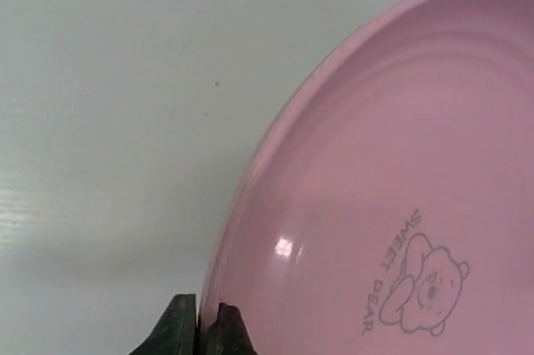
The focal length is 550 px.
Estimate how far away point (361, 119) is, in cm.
16.0
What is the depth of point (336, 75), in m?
0.142
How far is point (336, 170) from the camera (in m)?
0.161
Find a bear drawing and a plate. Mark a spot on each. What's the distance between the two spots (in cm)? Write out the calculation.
Bear drawing: at (425, 292), depth ≈ 19.2 cm
Plate: at (400, 260), depth ≈ 18.3 cm
Gap in the image plane ≈ 1.6 cm
Depth gap = 19.2 - 18.3 = 0.9 cm
Distance = √(gap in the image plane² + depth gap²) = √(1.6² + 0.9²) = 1.8 cm
